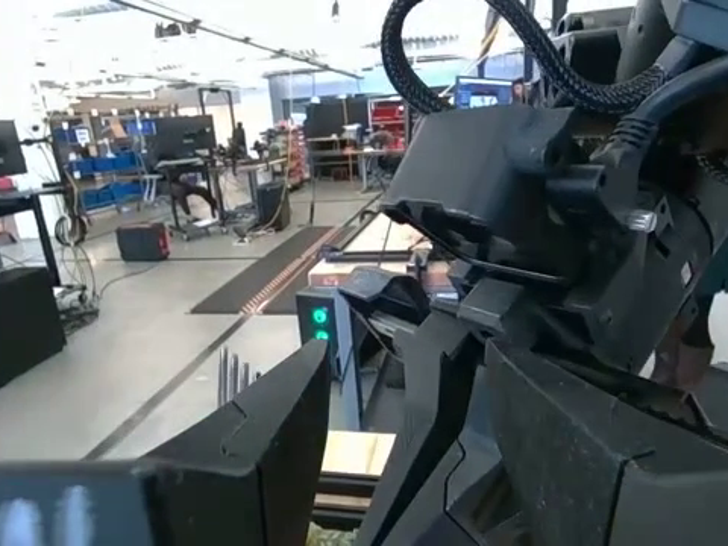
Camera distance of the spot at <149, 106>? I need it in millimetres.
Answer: The z-distance from the camera to the spot at <149, 106> is 5198 millimetres.
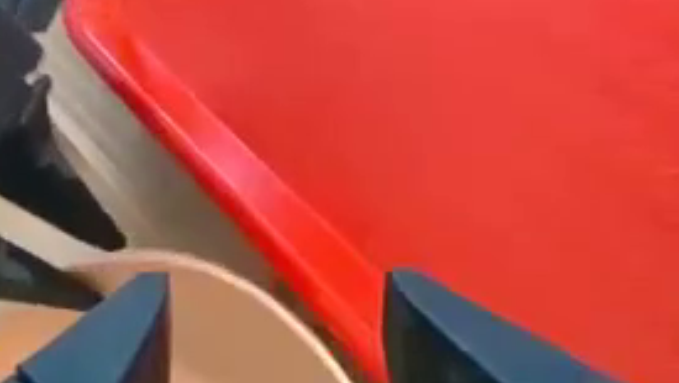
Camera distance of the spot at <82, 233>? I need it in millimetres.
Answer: The z-distance from the camera to the spot at <82, 233> is 315 millimetres.
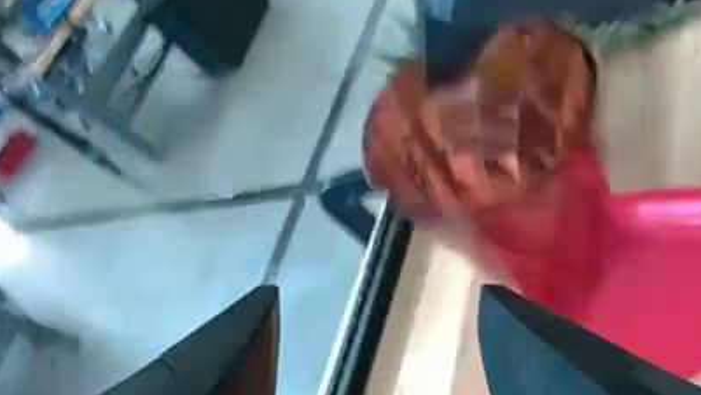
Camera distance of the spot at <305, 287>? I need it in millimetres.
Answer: The z-distance from the camera to the spot at <305, 287> is 1904 millimetres.
